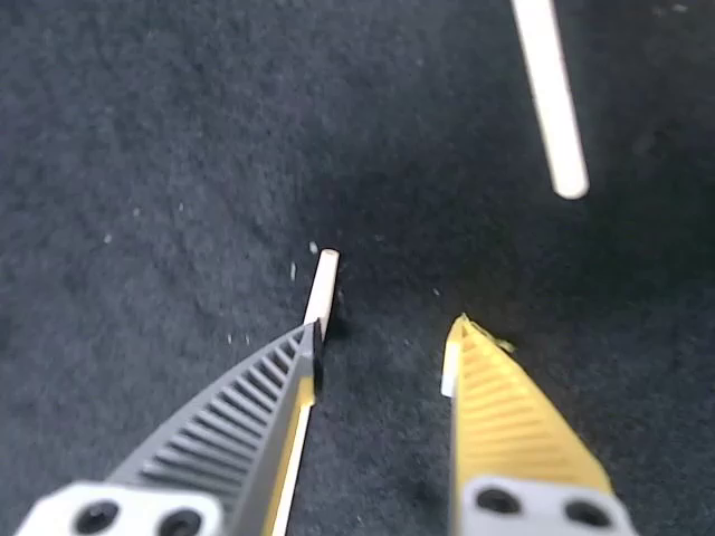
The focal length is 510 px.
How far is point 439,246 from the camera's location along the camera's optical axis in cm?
12.0

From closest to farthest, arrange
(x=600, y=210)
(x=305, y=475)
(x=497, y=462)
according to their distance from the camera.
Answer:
(x=497, y=462) → (x=600, y=210) → (x=305, y=475)

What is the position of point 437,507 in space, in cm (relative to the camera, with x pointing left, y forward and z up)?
(-2.6, 14.7, -7.1)

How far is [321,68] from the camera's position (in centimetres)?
11.0

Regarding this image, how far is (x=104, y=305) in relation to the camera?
139mm

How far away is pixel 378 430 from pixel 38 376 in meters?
0.101

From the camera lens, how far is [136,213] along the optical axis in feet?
0.422

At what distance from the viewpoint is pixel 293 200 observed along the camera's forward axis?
121 mm

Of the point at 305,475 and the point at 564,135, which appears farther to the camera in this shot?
the point at 305,475

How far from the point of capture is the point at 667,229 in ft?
0.366

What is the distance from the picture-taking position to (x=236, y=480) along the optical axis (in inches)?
3.23

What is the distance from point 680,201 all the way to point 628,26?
1.51 inches

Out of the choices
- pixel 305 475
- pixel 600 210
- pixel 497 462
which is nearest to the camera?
pixel 497 462

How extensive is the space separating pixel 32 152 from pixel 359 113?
0.271 ft

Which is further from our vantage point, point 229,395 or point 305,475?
point 305,475

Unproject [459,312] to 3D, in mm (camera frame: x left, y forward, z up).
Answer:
(-28, 125, -12)

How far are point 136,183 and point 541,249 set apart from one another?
0.098 meters

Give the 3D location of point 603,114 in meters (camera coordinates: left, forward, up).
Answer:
(-0.053, 0.106, 0.030)

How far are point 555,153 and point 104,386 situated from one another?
135 mm

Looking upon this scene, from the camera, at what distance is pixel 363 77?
11.0 centimetres

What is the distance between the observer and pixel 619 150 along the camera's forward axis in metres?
0.107

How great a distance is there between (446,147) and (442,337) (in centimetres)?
4.7

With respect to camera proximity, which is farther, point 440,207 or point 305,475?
point 305,475
